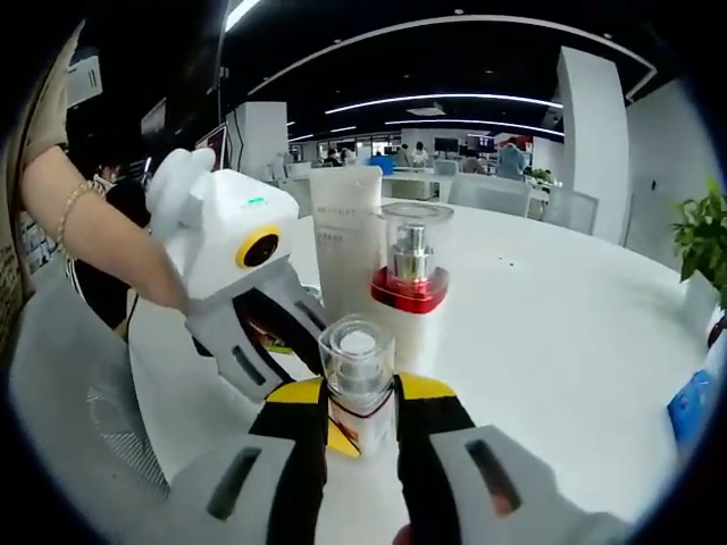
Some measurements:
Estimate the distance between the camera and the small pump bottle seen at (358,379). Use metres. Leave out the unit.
0.096
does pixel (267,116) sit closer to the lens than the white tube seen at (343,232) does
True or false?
false
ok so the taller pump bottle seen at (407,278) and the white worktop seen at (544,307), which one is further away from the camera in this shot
white worktop
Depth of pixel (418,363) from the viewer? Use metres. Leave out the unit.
0.133
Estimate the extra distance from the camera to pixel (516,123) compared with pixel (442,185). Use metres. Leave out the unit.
1.476
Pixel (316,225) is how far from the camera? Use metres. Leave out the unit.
0.156
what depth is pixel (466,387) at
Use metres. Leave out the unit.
0.193
